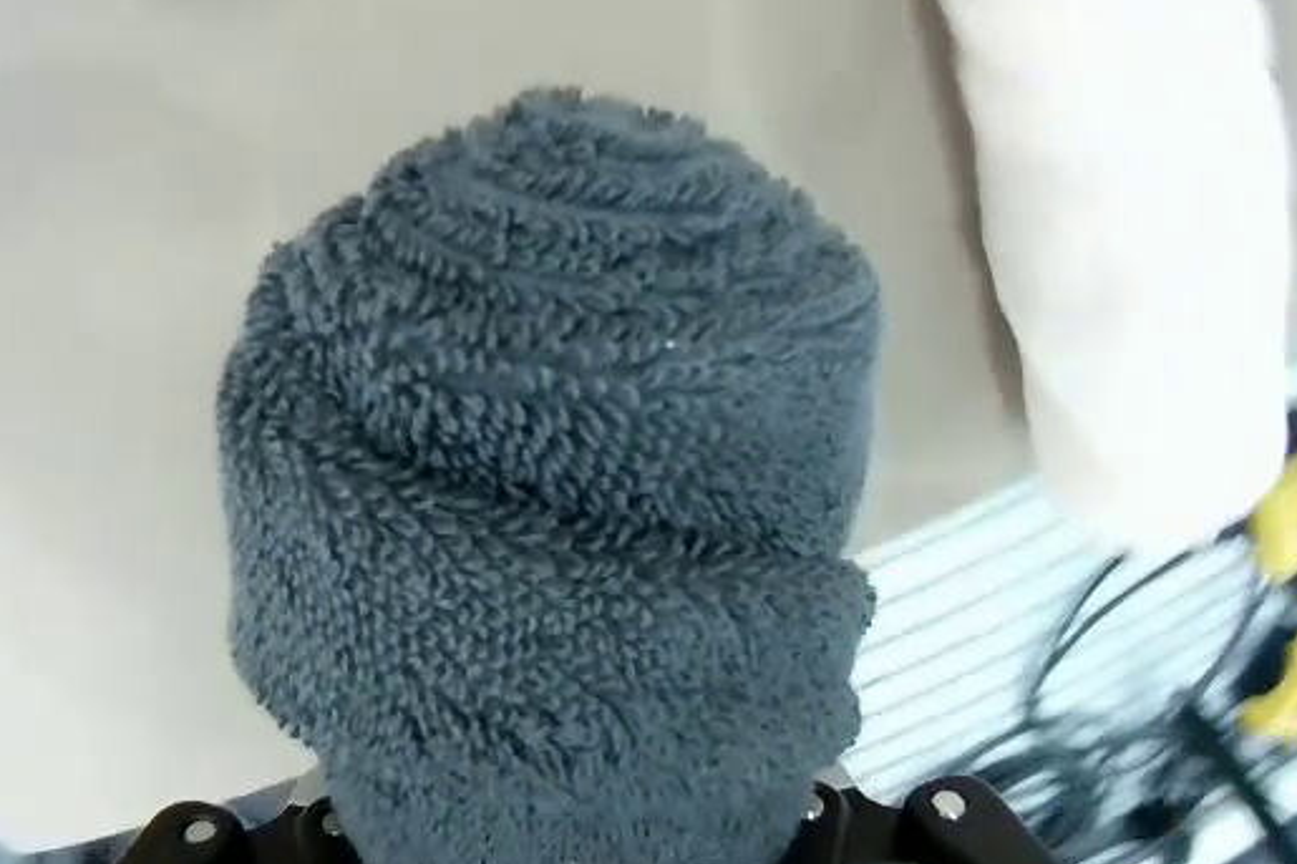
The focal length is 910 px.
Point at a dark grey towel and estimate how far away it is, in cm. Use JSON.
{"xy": [545, 406], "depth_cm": 7.1}
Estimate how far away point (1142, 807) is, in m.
0.603
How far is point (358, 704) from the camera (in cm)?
7.7
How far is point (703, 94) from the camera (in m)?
0.205
